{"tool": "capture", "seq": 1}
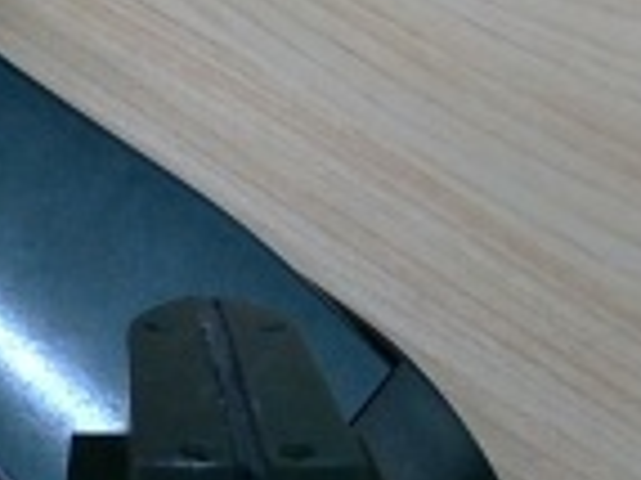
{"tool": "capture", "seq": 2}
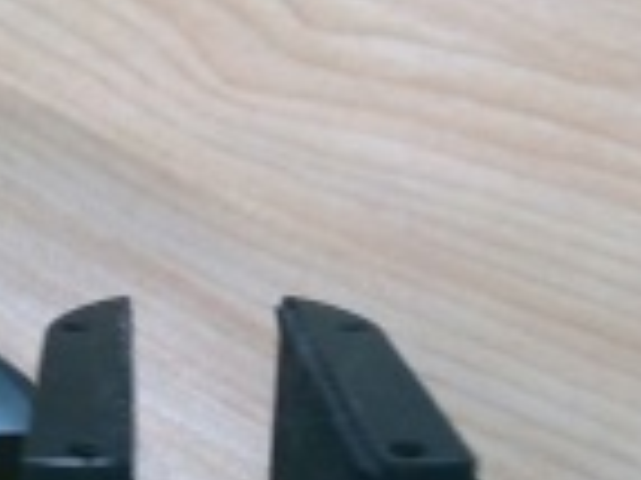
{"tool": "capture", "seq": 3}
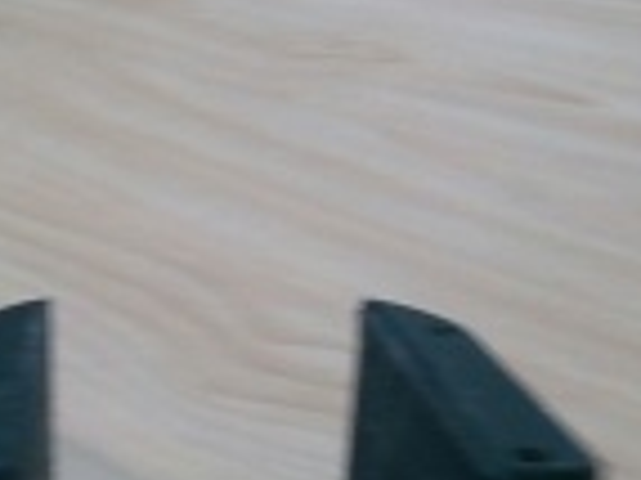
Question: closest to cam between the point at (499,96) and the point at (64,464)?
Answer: point at (64,464)

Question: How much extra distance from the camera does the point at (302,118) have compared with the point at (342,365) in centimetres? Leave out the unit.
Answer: 9.9

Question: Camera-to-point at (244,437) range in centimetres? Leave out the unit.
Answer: 24.4

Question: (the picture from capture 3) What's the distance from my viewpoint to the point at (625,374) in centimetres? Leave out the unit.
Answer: 26.6

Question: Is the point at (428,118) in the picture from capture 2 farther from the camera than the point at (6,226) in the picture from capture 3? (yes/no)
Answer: No

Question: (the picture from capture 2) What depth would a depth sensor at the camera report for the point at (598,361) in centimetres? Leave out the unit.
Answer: 17.0

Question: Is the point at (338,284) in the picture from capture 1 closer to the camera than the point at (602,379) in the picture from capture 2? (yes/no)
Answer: Yes

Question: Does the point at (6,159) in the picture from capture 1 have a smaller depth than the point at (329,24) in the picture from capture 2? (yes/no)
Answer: Yes

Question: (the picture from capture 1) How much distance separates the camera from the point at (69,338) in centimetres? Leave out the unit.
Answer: 12.1

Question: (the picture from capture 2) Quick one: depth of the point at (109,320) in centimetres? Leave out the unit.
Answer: 9.5

